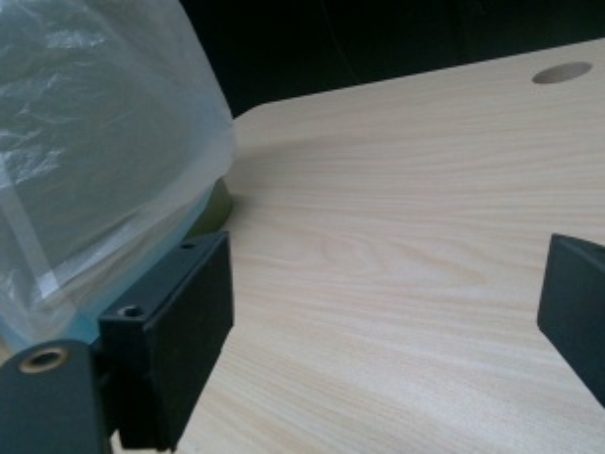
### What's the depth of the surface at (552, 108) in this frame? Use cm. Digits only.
32.1

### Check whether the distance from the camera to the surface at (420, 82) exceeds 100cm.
No

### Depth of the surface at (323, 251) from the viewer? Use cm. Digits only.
28.6

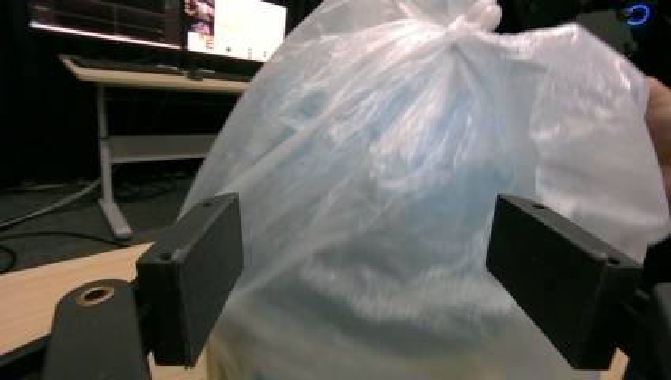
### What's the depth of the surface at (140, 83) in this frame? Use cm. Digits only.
149.5

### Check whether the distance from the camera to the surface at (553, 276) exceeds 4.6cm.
Yes

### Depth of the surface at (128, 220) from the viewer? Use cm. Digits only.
183.1

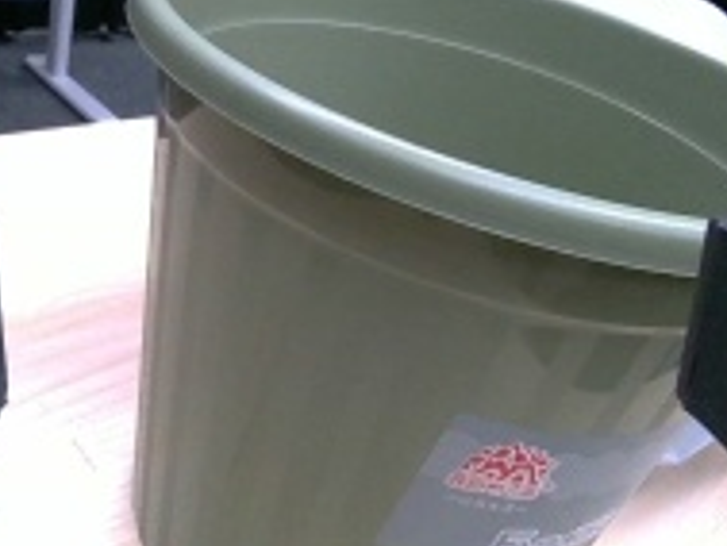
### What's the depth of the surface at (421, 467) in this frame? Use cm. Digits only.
21.1

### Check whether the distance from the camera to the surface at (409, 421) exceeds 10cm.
Yes

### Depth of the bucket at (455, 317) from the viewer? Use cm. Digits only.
18.3

